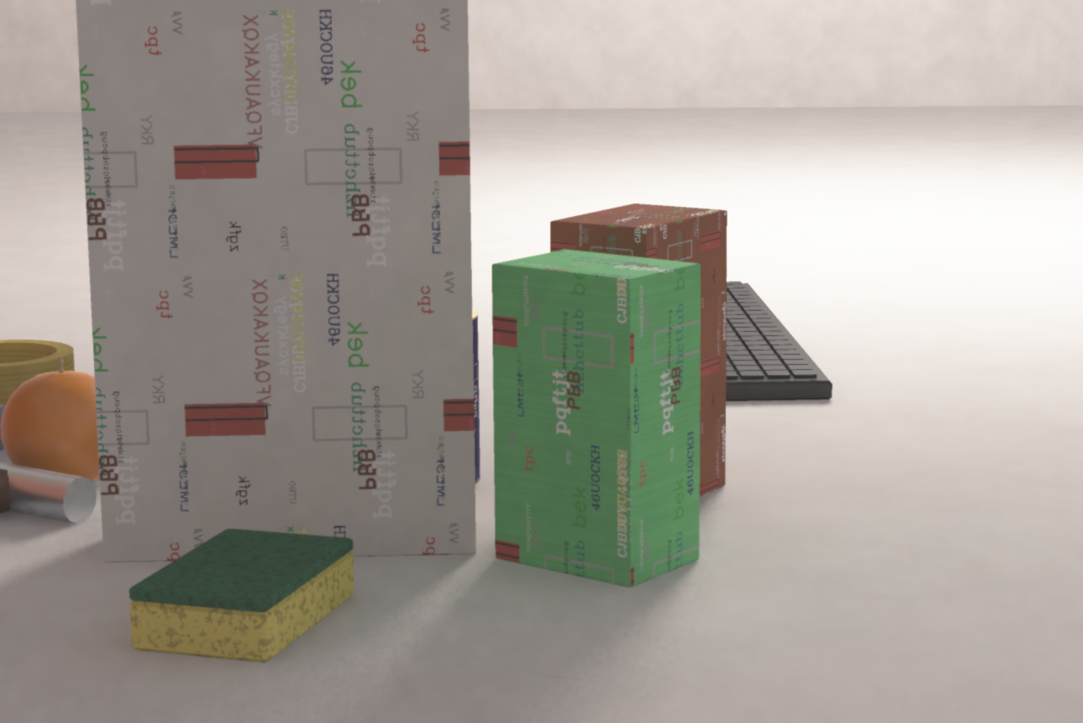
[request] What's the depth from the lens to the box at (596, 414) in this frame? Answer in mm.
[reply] around 1120 millimeters
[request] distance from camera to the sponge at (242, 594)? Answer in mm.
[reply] around 1017 millimeters
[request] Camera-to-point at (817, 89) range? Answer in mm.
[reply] around 3982 millimeters
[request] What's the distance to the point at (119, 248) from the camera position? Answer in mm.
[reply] around 1144 millimeters
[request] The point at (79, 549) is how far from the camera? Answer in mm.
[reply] around 1204 millimeters
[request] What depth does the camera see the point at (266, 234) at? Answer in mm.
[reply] around 1147 millimeters
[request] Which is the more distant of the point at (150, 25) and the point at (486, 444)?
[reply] the point at (486, 444)
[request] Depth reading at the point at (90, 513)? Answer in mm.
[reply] around 1263 millimeters
